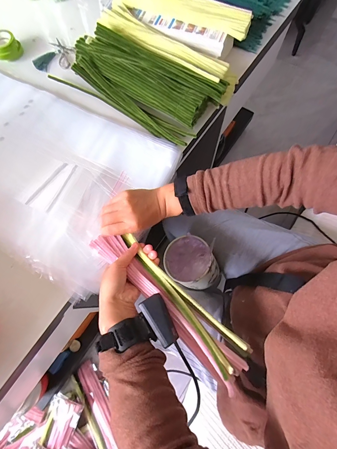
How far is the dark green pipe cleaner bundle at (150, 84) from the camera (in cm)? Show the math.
Endpoints: (77, 40), (218, 104)
True size ≈ 31.8 cm
Size in the image = √((218 − 77)² + (104 − 40)²) = 155 px
Focal length ≈ 240 px
Distance from the camera = focal length × true size ÷ size in the image = 240 × 31.8 ÷ 155 = 49.2 cm
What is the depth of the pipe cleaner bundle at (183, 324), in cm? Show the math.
Endpoints: (101, 236), (239, 373)
True size ≈ 30.4 cm
Size in the image = √((239 − 101)² + (373 − 236)²) = 194 px
Distance from the camera = focal length × true size ÷ size in the image = 240 × 30.4 ÷ 194 = 37.6 cm
